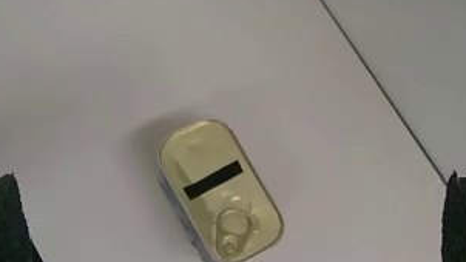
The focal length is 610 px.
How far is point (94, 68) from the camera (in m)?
0.469
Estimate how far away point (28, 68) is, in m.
0.456
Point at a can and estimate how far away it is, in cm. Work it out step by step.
Pixel: (213, 190)
Edge pixels: (179, 129), (252, 257)
Apparent size = √((252 - 179)² + (257 - 129)²) = 147 px
Actual size ≈ 10.1 cm
Depth = focal length · actual size / apparent size = 610 · 10.1 / 147 = 41.9 cm
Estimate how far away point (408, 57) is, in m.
0.483
